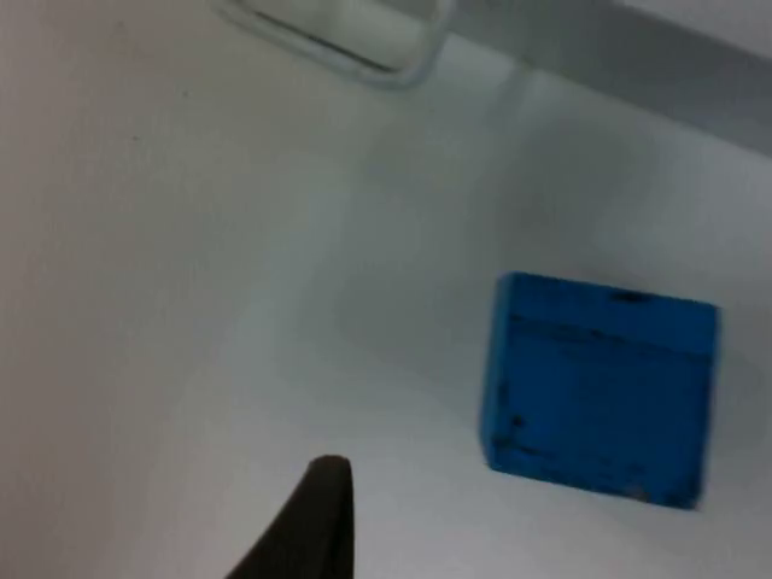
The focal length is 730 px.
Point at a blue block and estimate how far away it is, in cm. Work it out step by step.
Position in the image: (597, 386)
Edge pixels: (583, 489), (615, 288)
Span in pixels = √((615 − 583)² + (489 − 288)²) = 204 px
True span ≈ 4.7 cm
Distance from the camera = focal length × true span / span in pixels = 730 × 4.7 / 204 = 16.8 cm
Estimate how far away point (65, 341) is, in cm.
24.1
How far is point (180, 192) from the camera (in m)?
0.239
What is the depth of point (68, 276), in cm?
24.2
